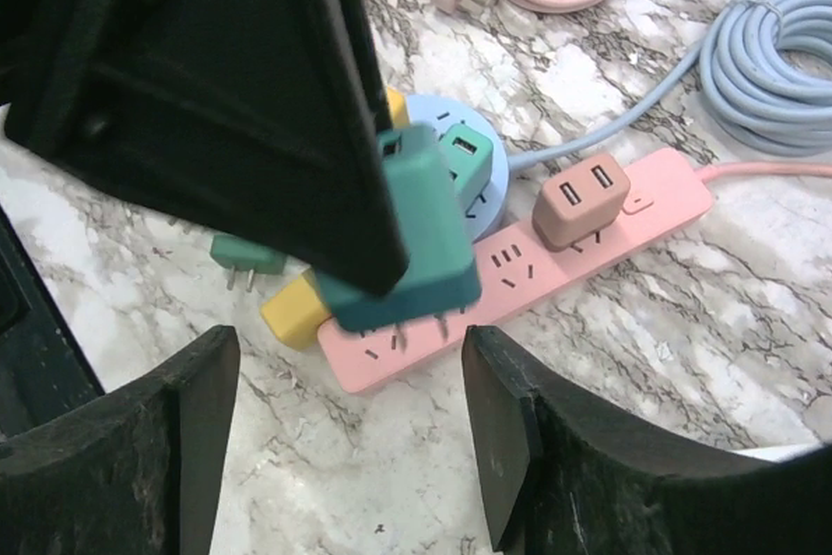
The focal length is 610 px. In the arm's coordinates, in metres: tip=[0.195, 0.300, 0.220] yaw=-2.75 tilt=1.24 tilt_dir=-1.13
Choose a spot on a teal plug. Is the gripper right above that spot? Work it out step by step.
Teal plug: pixel (435, 288)
Where the gripper would land: (360, 346)
Offset right in the picture: about 0.020 m
Offset up in the picture: about 0.012 m
Picture right, in the arm's axes = (cos(yaw), sin(yaw)) = (cos(-2.75), sin(-2.75)) = (-0.924, -0.382)
Picture up, in the arm's axes = (-sin(yaw), cos(yaw)) = (0.382, -0.924)
Move = offset right * picture right + offset up * picture up = 0.020 * (-0.924, -0.382) + 0.012 * (0.382, -0.924) = (-0.014, -0.019) m
New position = tip + move = (0.195, 0.300) + (-0.014, -0.019) = (0.181, 0.281) m
Distance to move = sqrt((-0.014)^2 + (-0.019)^2) = 0.024 m
Lined up (within 0.02 m)? 0.024 >= 0.02, so no
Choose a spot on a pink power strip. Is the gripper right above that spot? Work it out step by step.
Pink power strip: pixel (526, 271)
Where the gripper would land: (360, 346)
Offset right in the picture: about 0.064 m
Offset up in the picture: about 0.074 m
Picture right, in the arm's axes = (cos(yaw), sin(yaw)) = (cos(-2.75), sin(-2.75)) = (-0.924, -0.382)
Picture up, in the arm's axes = (-sin(yaw), cos(yaw)) = (0.382, -0.924)
Move = offset right * picture right + offset up * picture up = 0.064 * (-0.924, -0.382) + 0.074 * (0.382, -0.924) = (-0.031, -0.093) m
New position = tip + move = (0.195, 0.300) + (-0.031, -0.093) = (0.164, 0.207) m
Distance to move = sqrt((-0.031)^2 + (-0.093)^2) = 0.098 m
Lined up (within 0.02 m)? 0.098 >= 0.02, so no
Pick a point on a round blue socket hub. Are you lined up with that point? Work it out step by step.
Round blue socket hub: pixel (422, 104)
Where the gripper would land: (360, 346)
Offset right in the picture: about 0.013 m
Offset up in the picture: about 0.185 m
Picture right, in the arm's axes = (cos(yaw), sin(yaw)) = (cos(-2.75), sin(-2.75)) = (-0.924, -0.382)
Picture up, in the arm's axes = (-sin(yaw), cos(yaw)) = (0.382, -0.924)
Move = offset right * picture right + offset up * picture up = 0.013 * (-0.924, -0.382) + 0.185 * (0.382, -0.924) = (0.059, -0.176) m
New position = tip + move = (0.195, 0.300) + (0.059, -0.176) = (0.254, 0.124) m
Distance to move = sqrt(0.059^2 + (-0.176)^2) = 0.186 m
Lined up (within 0.02 m)? 0.186 >= 0.02, so no
